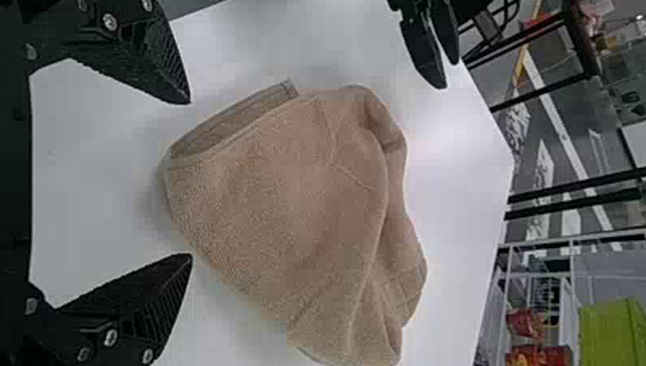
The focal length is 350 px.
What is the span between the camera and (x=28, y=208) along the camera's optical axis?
94 mm

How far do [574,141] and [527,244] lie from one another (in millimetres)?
4815

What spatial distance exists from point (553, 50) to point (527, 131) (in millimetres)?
2591

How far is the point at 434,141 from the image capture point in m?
0.621

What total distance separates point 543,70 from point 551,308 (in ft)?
13.369

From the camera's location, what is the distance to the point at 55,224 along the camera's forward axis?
23.3cm

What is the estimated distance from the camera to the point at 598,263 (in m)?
1.894

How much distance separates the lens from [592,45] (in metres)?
1.582

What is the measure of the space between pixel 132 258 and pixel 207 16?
0.249 metres

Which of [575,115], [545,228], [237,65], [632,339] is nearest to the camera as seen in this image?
[237,65]

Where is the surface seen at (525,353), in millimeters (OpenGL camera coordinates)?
(857, -722, -1473)

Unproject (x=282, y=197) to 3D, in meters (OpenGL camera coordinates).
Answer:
(-0.036, -0.013, -0.316)

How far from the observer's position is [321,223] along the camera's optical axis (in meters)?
0.338

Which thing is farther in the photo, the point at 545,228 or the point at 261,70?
the point at 545,228

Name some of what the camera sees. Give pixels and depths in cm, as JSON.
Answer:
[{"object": "towel", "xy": [292, 212], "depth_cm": 32.0}]

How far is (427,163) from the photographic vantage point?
587mm

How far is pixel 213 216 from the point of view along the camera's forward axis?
280 millimetres

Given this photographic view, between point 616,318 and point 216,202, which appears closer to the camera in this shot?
point 216,202
